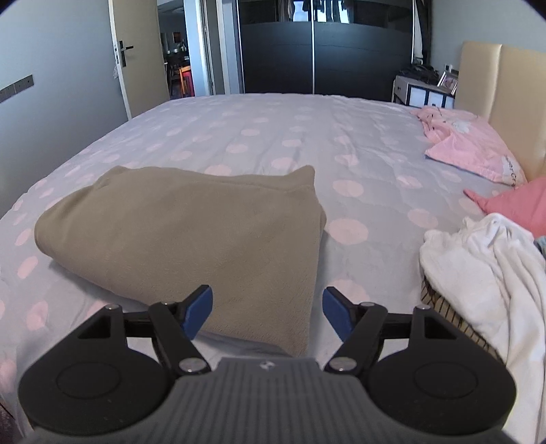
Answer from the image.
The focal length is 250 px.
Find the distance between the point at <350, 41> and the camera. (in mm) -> 1693 millimetres
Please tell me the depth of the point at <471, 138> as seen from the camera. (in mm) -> 688 millimetres
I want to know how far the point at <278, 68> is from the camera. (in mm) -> 2054 millimetres
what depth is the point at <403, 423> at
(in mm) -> 35 millimetres
